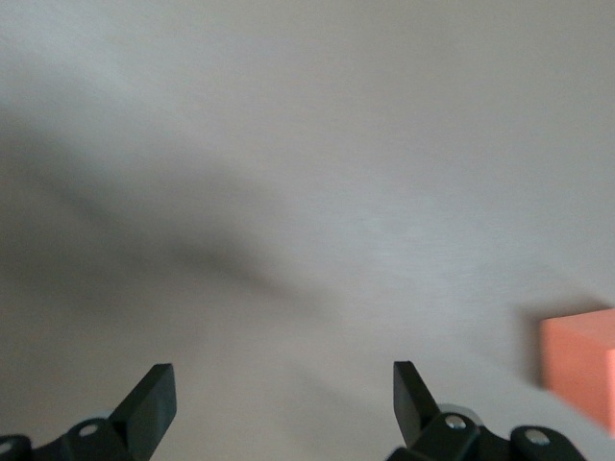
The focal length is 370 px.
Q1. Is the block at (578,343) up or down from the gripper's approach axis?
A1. down

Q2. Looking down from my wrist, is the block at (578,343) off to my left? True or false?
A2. False

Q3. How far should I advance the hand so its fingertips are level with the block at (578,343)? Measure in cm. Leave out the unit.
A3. 8.3

